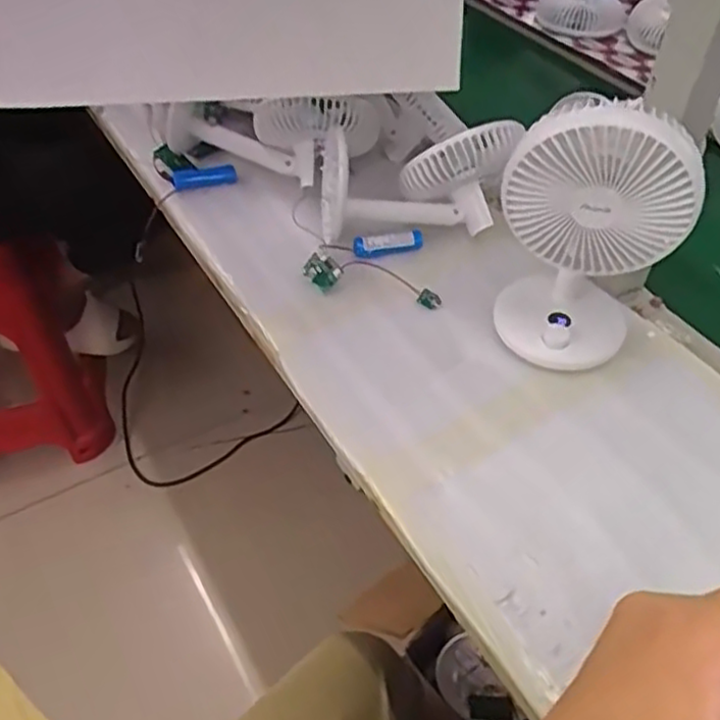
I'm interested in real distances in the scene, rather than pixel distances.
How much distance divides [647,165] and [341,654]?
502 mm

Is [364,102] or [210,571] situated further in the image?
[210,571]

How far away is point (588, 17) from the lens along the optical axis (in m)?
1.074

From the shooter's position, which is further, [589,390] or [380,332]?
[380,332]

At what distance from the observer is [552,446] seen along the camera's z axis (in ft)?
1.698

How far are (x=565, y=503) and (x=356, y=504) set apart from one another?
3.711 feet

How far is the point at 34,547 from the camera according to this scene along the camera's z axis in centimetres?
150.4

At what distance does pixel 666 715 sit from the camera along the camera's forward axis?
222 mm

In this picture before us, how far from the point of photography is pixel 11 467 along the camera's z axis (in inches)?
57.60

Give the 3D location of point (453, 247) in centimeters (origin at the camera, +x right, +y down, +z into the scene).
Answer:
(9.1, -11.0, 70.6)

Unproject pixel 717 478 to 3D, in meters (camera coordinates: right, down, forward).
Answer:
(0.261, 0.087, 0.529)

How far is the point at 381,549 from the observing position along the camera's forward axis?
5.253 ft

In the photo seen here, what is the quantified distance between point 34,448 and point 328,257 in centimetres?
103.5

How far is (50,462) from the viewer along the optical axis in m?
1.473

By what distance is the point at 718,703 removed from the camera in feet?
0.720

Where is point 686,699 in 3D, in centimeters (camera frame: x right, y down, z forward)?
(10.0, 10.4, 22.1)

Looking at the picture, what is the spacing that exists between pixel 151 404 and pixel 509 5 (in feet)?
3.404

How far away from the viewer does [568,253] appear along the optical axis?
0.534m

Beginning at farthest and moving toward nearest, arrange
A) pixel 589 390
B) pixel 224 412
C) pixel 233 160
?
pixel 224 412 > pixel 233 160 > pixel 589 390

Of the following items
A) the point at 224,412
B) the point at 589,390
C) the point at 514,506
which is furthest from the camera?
the point at 224,412

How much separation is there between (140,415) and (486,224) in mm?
1051

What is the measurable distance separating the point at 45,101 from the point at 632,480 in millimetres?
528

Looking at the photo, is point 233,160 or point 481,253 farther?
point 233,160
